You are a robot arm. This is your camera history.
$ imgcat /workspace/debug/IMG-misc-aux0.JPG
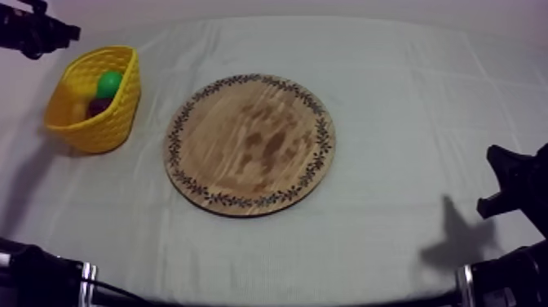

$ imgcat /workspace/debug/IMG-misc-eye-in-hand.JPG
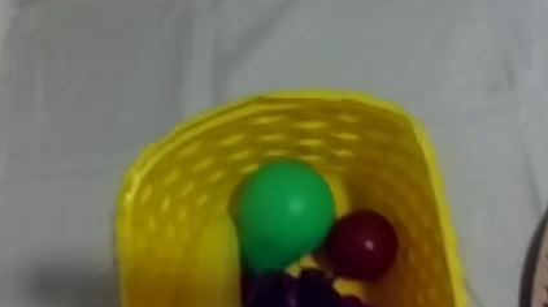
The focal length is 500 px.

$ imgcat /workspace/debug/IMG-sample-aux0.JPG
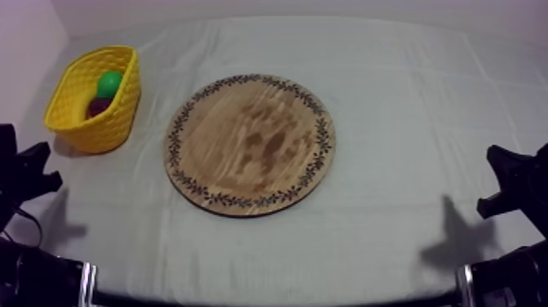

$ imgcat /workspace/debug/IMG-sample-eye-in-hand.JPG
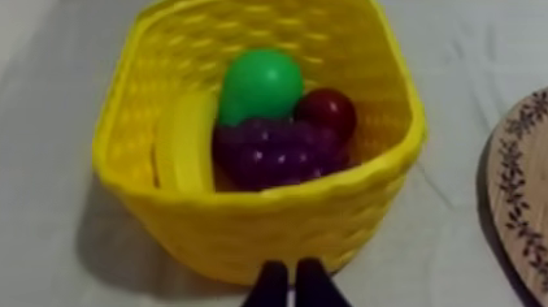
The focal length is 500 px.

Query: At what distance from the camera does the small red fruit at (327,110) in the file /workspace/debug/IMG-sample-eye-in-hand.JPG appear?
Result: In camera coordinates, the small red fruit at (327,110) in the file /workspace/debug/IMG-sample-eye-in-hand.JPG has a depth of 0.367 m.
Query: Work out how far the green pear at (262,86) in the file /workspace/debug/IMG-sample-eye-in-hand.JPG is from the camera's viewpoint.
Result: The camera is separated from the green pear at (262,86) in the file /workspace/debug/IMG-sample-eye-in-hand.JPG by 0.369 m.
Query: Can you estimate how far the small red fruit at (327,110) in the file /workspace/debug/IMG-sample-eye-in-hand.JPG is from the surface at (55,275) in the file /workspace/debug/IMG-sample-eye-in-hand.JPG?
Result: Straight-line distance, the surface at (55,275) in the file /workspace/debug/IMG-sample-eye-in-hand.JPG to the small red fruit at (327,110) in the file /workspace/debug/IMG-sample-eye-in-hand.JPG: 0.233 m.
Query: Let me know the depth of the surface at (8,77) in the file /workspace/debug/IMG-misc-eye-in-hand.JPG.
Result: The estimated depth of the surface at (8,77) in the file /workspace/debug/IMG-misc-eye-in-hand.JPG from the camera is 0.490 m.
